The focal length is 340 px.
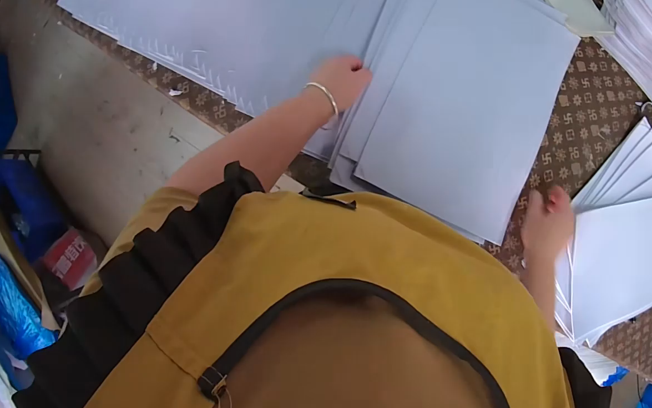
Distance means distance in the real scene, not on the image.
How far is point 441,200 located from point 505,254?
16.2cm

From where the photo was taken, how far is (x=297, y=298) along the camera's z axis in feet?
0.588

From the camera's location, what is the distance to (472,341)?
0.194 m

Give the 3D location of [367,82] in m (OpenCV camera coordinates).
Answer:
(0.051, -0.168, 0.449)

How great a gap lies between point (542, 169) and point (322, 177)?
1.228ft

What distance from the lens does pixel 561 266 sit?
50.6 cm

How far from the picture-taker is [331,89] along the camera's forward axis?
1.310ft

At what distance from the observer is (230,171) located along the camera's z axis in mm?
244

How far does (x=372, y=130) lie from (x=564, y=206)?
0.320m

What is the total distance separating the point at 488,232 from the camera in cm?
48.8

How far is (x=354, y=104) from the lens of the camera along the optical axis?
0.459 m

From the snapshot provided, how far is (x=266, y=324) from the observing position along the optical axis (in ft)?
0.555

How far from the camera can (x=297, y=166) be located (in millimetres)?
536

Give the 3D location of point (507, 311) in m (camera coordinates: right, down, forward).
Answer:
(0.127, 0.079, 0.211)

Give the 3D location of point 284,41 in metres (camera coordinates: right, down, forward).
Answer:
(-0.076, -0.245, 0.481)

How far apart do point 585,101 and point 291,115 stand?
0.538 m
